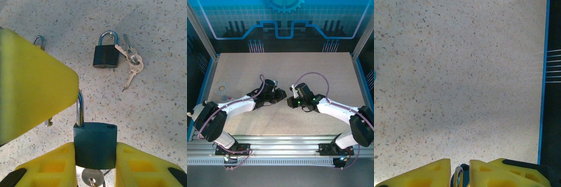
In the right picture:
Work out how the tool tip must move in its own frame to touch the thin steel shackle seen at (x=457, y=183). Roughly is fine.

Along the gripper's own axes, the thin steel shackle seen at (x=457, y=183) is offset from the fingertips by 0 cm to the left, 3 cm down and 1 cm forward.

